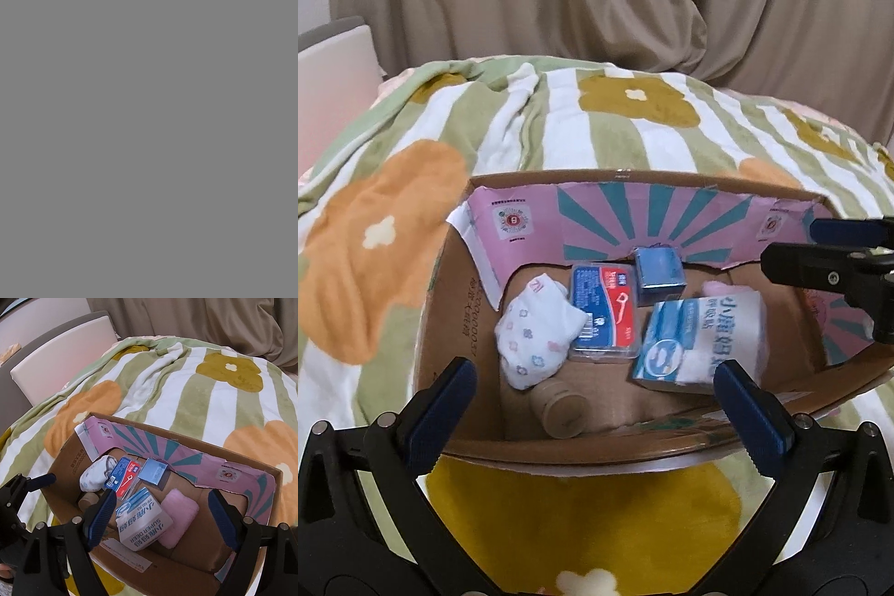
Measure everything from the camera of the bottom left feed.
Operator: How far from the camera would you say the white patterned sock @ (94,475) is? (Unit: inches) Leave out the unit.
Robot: 9.1
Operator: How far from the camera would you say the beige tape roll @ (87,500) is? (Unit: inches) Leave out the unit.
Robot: 8.4
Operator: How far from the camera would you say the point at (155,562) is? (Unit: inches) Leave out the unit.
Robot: 5.3
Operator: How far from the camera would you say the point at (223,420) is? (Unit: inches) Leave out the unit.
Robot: 11.1
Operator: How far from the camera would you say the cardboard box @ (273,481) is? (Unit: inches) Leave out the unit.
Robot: 4.1
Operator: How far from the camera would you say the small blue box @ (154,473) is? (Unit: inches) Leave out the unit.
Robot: 8.6
